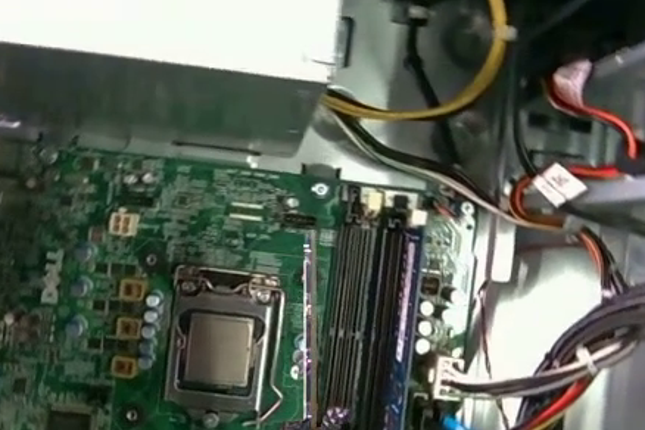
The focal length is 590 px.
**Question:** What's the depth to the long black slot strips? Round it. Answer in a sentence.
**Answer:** The long black slot strips sits 0.28 m from the camera.

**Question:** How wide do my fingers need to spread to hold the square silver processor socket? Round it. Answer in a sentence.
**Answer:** The true width of the square silver processor socket is 0.03 m.

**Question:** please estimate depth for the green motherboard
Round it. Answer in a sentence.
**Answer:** The camera sees the green motherboard at a depth of 0.28 m.

